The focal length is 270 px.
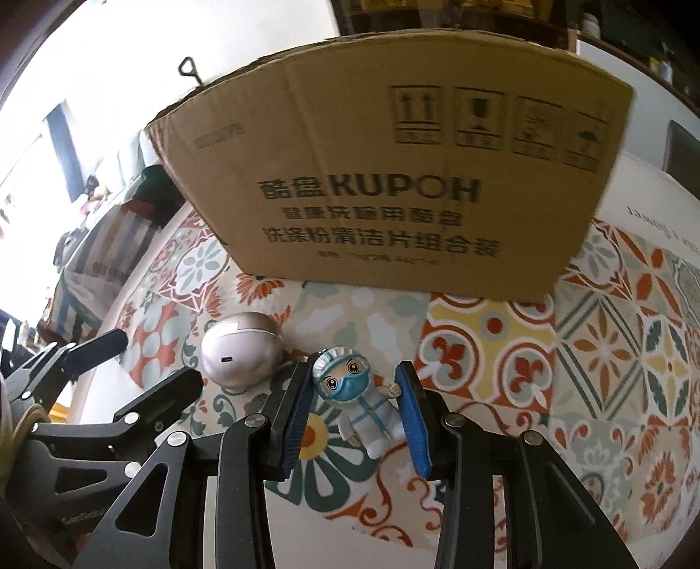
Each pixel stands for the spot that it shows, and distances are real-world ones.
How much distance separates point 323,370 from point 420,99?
10.5cm

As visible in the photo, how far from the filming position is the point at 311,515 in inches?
4.59

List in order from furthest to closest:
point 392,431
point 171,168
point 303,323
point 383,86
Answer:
point 303,323 > point 171,168 > point 392,431 > point 383,86

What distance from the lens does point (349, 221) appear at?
0.437 ft

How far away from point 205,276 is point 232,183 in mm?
145

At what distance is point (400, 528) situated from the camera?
10.5 cm

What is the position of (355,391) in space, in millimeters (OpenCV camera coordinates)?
(0, 33, 96)

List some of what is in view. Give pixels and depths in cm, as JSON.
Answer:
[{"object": "masked figurine keychain", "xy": [363, 405], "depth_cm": 9.6}]

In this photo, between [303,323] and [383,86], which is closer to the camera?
[383,86]

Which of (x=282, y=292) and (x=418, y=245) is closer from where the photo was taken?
(x=418, y=245)

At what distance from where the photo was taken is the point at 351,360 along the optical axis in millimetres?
104

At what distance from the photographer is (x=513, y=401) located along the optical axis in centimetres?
12.9

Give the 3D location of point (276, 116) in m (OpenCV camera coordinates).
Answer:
(-0.031, -0.073, 0.086)

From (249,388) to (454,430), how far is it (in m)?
0.14

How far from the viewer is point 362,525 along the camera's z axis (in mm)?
110

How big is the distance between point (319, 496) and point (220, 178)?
18.4 centimetres

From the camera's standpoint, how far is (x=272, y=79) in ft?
0.23

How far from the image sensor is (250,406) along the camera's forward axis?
6.27 inches
